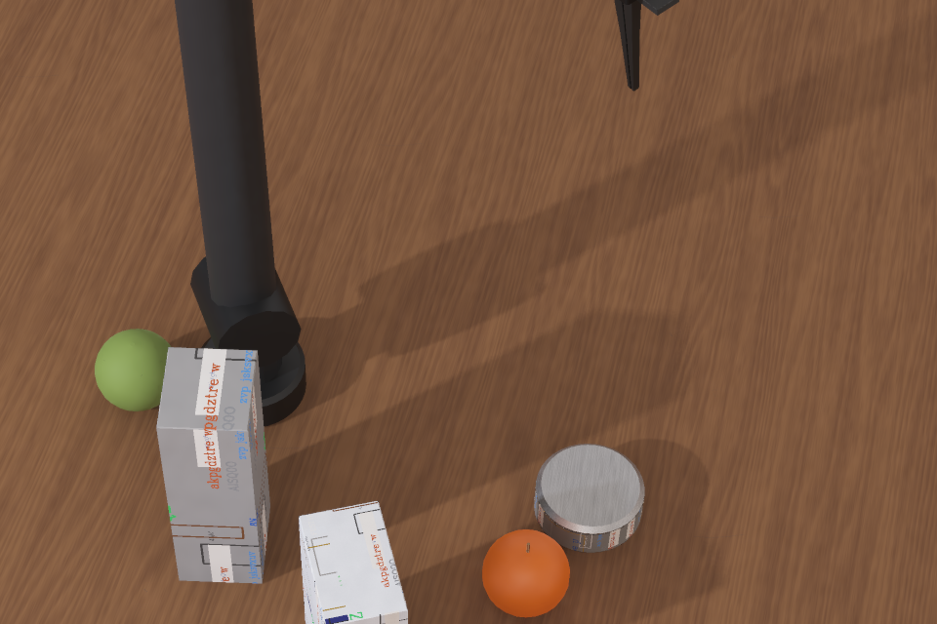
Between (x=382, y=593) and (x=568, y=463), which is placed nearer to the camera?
(x=382, y=593)

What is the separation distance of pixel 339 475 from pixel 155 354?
0.175m

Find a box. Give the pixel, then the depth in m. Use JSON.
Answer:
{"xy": [215, 463], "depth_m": 1.501}

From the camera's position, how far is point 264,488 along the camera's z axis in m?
1.616

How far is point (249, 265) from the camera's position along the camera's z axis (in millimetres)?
1587

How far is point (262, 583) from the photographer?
1.624 metres

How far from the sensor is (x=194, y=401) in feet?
4.871

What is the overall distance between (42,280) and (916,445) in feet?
2.447

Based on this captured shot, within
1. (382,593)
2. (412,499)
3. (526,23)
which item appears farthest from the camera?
(526,23)

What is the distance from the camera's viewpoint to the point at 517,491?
1.685 meters

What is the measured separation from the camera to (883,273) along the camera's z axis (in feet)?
6.035

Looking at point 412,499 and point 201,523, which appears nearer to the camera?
point 201,523

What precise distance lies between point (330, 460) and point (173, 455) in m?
0.226

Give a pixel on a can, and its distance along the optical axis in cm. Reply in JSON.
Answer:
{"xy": [589, 497], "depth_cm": 164.1}

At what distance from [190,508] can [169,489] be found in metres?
0.027

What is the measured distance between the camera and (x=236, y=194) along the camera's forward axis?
1.523 meters

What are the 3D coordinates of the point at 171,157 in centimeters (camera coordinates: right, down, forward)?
(-26.7, -13.9, 190.5)

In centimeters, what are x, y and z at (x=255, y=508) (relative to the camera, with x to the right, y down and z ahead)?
(-15.5, 14.3, 154.4)

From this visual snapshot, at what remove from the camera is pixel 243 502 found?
153.9 cm
